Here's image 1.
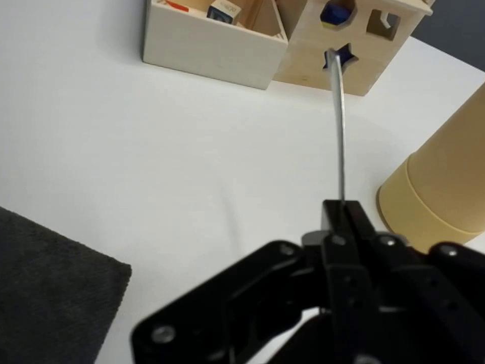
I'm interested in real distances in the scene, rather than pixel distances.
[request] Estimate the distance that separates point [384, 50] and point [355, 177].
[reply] 16.6 centimetres
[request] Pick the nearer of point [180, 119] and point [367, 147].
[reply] Point [180, 119]
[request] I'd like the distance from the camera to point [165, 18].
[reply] 33.9 centimetres
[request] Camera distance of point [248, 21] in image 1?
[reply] 46.8 centimetres
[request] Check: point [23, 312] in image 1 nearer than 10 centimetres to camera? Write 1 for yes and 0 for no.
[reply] 0
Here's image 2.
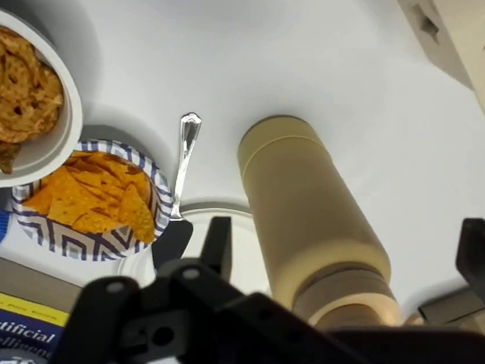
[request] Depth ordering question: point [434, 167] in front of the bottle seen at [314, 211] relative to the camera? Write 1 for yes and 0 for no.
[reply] 0
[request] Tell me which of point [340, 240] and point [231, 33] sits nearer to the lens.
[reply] Point [340, 240]
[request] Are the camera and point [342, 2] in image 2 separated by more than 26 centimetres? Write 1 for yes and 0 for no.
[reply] 1
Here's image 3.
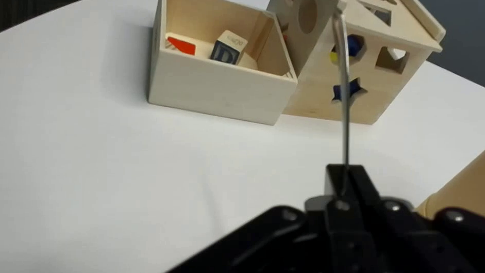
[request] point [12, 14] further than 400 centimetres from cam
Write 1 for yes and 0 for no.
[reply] 0
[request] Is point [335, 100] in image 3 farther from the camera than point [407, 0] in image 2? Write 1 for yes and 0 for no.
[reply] 1
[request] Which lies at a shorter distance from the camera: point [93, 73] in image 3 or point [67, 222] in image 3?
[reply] Point [67, 222] in image 3
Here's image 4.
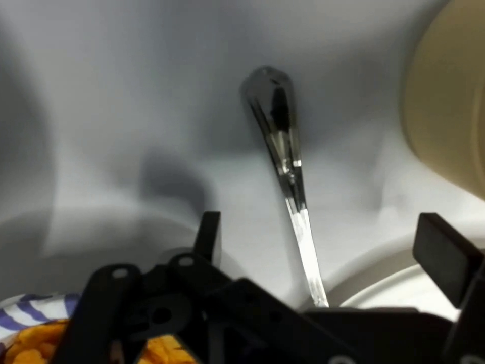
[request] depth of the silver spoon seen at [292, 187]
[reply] 17.2 centimetres
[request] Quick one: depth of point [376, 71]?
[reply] 16.0 centimetres
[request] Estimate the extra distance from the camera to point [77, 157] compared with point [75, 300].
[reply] 2.4 centimetres
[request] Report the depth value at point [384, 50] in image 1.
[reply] 42.5 centimetres
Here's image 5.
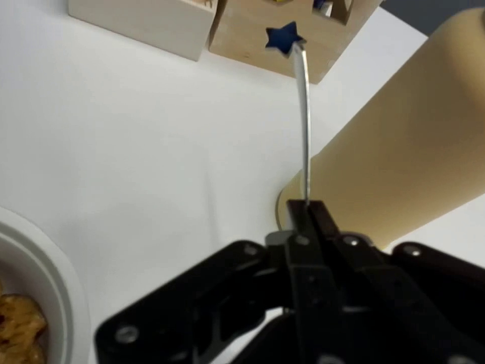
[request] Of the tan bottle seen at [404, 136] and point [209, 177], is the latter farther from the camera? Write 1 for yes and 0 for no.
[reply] 1
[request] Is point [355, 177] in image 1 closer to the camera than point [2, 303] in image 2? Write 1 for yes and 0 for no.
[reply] 1
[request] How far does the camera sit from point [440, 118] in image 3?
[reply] 56.4 centimetres
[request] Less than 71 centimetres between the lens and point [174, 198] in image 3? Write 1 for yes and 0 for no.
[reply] 1
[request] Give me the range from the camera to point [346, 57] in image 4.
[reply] 15.6 centimetres
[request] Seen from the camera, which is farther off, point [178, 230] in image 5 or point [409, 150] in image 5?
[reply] Point [178, 230] in image 5
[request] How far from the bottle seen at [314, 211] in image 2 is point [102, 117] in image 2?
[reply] 23.4 centimetres
